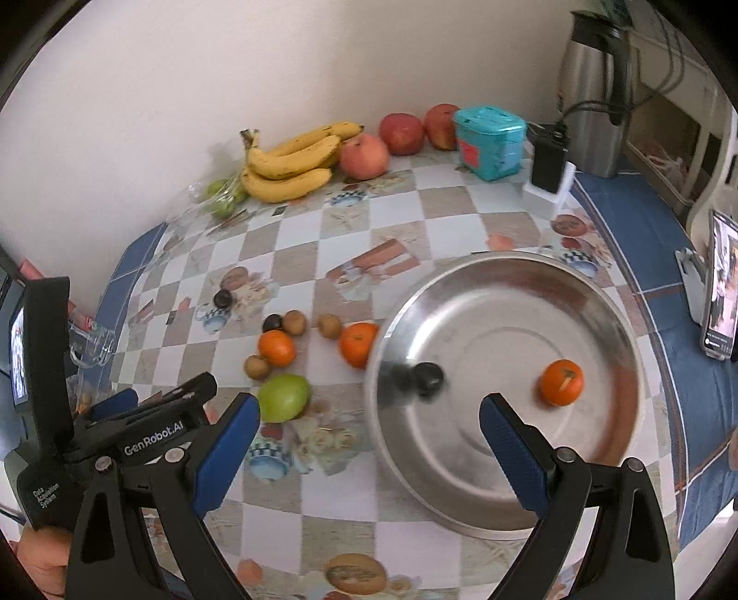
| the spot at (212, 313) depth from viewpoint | 34.8 centimeters. |
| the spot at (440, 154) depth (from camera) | 38.8 centimeters. |
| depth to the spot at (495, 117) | 26.5 centimeters. |
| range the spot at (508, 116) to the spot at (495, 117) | 1.9 centimeters. |
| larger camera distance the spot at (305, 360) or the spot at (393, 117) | The spot at (393, 117). |
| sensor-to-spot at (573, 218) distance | 26.8 centimeters. |
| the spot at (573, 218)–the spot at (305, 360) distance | 35.8 centimeters. |
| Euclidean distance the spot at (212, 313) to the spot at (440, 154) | 41.9 centimeters. |
